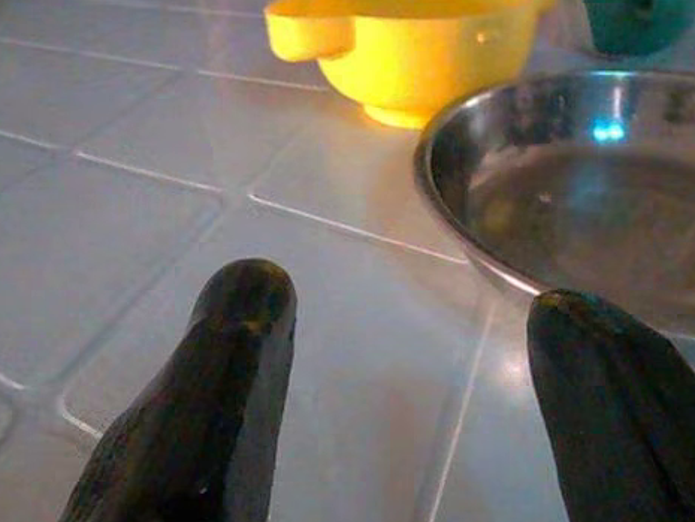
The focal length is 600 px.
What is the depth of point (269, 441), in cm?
8.0
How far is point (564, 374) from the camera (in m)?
0.09
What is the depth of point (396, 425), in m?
0.15
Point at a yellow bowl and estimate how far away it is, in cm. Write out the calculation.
Location: (404, 35)
Edges: (271, 44), (531, 44)
Apparent size = 531 - 271 = 260 px
Actual size: about 10.8 cm
Distance = focal length * actual size / apparent size = 600 * 10.8 / 260 = 24.9 cm
